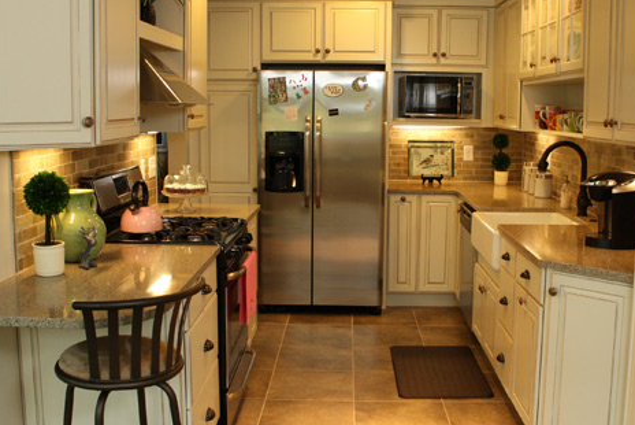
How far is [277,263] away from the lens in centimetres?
505

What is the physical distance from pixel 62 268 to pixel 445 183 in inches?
141

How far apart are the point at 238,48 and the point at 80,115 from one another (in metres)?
2.85

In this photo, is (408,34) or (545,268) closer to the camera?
(545,268)

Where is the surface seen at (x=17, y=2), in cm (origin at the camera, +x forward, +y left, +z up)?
(227, 99, 69)

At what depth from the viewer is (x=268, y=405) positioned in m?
3.57

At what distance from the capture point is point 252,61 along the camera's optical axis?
509 centimetres

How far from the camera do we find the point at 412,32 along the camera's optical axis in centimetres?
526

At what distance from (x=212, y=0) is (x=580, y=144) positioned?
2797 mm

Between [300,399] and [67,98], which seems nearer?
[67,98]

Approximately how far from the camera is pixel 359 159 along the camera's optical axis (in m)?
4.89

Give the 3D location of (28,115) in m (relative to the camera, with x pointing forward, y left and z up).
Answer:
(2.34, 0.98, 0.33)

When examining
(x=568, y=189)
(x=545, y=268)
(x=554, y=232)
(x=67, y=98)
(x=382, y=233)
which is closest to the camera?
(x=67, y=98)

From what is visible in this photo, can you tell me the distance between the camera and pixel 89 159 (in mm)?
3299

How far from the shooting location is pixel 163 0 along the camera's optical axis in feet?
12.4

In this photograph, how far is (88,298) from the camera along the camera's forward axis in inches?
89.4

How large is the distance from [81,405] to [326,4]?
3457mm

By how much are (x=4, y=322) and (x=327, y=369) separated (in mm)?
2277

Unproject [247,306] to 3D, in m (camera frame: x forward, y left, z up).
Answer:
(3.51, 0.36, -0.47)

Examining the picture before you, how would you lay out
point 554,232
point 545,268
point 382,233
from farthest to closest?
point 382,233 → point 554,232 → point 545,268

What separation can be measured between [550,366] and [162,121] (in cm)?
239

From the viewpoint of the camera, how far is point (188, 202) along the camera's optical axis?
4367 millimetres

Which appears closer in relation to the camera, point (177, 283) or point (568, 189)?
point (177, 283)
